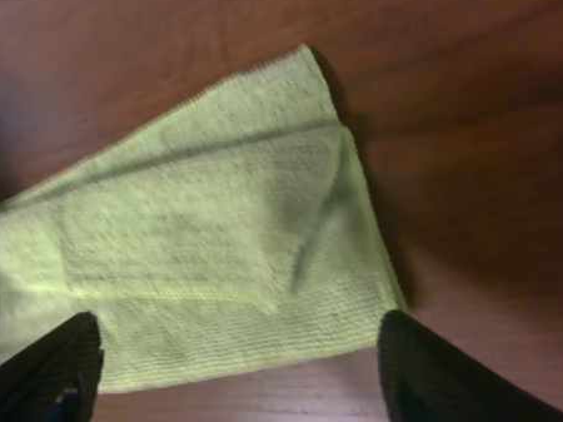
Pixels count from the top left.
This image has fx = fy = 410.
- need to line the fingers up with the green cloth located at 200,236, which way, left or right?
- Confirmed: left.
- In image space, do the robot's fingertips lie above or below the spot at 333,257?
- The robot's fingertips appear below the spot at 333,257 in the 2D image.
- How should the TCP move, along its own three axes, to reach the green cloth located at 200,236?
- It's 0.6 inches left, 0.8 inches down and 3.3 inches forward in the gripper's frame.
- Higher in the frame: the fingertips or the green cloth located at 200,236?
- In the frame, the green cloth located at 200,236 appears higher than the fingertips.
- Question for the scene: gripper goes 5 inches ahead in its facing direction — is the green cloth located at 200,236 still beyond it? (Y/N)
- N.
